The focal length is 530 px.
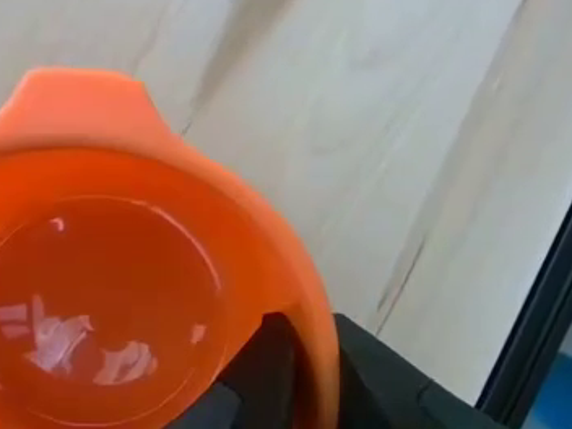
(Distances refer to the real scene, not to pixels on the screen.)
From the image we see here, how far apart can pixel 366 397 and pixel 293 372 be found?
1.3cm

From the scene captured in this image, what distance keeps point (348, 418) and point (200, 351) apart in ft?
0.203

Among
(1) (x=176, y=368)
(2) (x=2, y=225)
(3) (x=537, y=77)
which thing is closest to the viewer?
(2) (x=2, y=225)

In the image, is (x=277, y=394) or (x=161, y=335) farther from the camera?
(x=161, y=335)

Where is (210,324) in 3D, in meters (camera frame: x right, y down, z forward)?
(-0.019, 0.028, 0.133)

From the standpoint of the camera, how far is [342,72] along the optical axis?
14.6cm

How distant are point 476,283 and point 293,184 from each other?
7.0 centimetres

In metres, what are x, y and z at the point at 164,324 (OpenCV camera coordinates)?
(-0.031, 0.028, 0.130)

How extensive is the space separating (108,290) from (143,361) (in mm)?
20

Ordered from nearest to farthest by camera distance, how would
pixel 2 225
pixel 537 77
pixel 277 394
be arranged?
pixel 277 394 → pixel 2 225 → pixel 537 77

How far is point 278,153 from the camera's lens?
14.2 centimetres

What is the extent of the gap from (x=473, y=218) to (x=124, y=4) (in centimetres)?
11.6

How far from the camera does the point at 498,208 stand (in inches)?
6.62

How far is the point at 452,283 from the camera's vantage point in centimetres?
16.5

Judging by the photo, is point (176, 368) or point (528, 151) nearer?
point (176, 368)

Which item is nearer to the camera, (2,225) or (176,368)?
(2,225)

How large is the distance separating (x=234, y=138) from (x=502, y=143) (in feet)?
0.279

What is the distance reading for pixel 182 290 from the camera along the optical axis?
13.1 centimetres

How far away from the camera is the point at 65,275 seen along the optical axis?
0.122m

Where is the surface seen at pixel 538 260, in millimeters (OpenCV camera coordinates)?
(83, 15, 176)

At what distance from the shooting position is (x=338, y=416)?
8.5 cm

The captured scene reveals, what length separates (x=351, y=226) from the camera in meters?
0.151

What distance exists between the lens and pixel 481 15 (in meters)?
0.159
